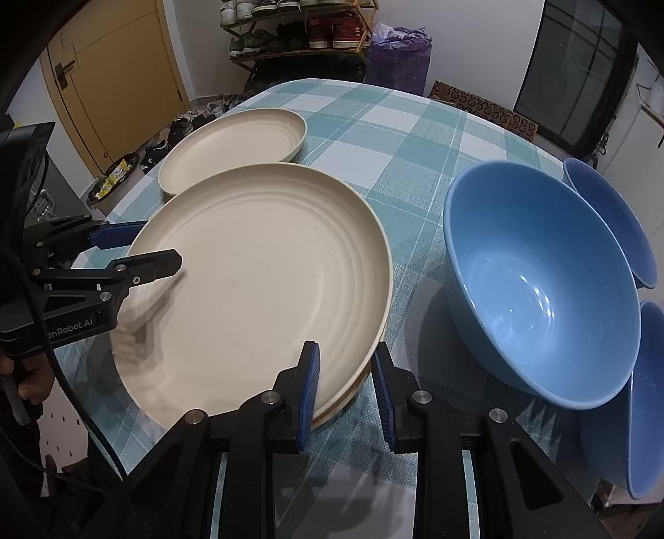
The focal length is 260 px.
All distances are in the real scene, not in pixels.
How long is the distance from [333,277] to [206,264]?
0.095 m

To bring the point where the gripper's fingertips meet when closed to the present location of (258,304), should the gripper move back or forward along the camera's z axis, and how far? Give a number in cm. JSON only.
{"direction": "forward", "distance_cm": 2.4}

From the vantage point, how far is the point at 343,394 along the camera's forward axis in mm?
110

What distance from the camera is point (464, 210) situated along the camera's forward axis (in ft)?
0.477

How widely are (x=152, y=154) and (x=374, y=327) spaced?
4.847ft

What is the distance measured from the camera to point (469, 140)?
1.004ft

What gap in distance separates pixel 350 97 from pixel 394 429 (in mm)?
486

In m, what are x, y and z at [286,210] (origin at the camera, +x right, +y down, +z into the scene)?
(-0.043, -0.057, 0.183)

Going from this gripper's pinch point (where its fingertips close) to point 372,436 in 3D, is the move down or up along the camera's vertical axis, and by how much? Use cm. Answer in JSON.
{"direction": "down", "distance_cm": 6.0}

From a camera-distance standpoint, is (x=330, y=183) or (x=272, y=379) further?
(x=330, y=183)

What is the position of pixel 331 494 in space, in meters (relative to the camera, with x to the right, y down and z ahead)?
(-0.008, 0.134, 0.124)

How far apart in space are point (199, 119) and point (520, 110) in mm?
2021

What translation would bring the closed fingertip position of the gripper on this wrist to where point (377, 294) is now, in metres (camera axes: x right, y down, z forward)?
(0.017, -0.032, 0.010)

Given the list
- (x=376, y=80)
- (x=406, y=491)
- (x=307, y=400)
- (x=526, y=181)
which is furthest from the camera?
(x=376, y=80)

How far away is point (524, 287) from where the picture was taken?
17.8 cm

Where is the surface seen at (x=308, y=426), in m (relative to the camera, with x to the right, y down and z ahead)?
(-0.012, 0.047, 0.076)

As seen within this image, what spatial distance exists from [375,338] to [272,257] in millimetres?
95

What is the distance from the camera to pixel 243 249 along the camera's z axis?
0.565 ft

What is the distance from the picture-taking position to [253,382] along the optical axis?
0.129 metres

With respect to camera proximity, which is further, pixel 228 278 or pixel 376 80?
pixel 376 80

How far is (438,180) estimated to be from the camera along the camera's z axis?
253 mm

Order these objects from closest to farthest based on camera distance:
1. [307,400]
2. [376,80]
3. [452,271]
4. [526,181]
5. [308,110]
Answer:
[307,400], [452,271], [526,181], [308,110], [376,80]

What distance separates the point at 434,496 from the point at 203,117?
64.61 inches

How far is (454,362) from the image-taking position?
6.49 inches

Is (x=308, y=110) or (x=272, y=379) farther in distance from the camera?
(x=308, y=110)

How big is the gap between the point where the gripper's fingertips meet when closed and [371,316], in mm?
25

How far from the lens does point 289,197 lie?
0.609 ft
